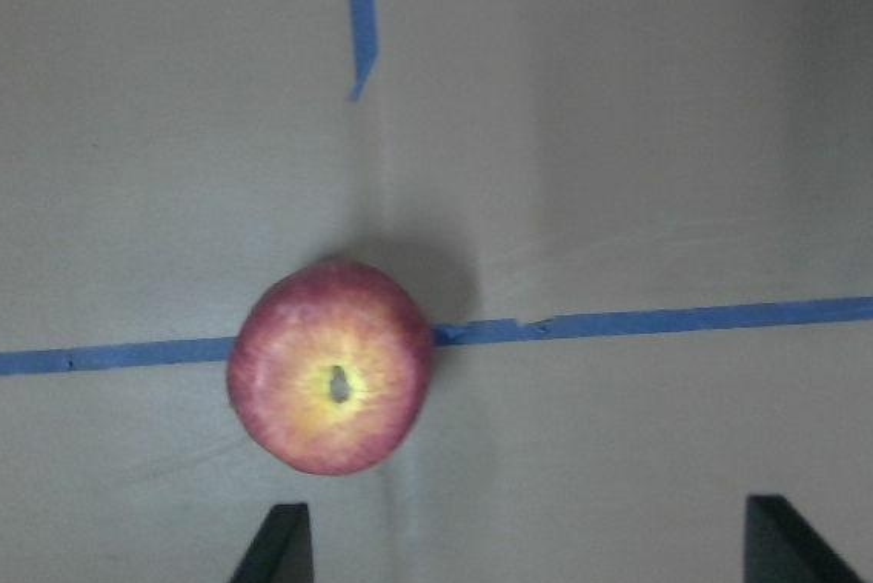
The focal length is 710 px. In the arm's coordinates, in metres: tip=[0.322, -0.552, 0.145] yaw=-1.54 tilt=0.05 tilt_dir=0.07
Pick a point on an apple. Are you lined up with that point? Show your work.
Apple: at (332, 353)
Spot straight below the gripper: (500, 372)
Gap right in the picture: about -0.058 m
Gap up in the picture: about 0.021 m
Picture right, in the arm's axes = (cos(yaw), sin(yaw)) = (cos(-1.54), sin(-1.54)) = (0.031, -1.000)
Picture up, in the arm's axes = (-sin(yaw), cos(yaw)) = (1.000, 0.031)
Move = gap right * picture right + gap up * picture up = -0.058 * (0.031, -1.000) + 0.021 * (1.000, 0.031) = (0.019, 0.059) m
Target = tip + move = (0.322, -0.552) + (0.019, 0.059) = (0.341, -0.493) m
Distance to move = sqrt(0.019^2 + 0.059^2) = 0.062 m
Lined up (within 0.02 m)? 0.062 >= 0.02, so no
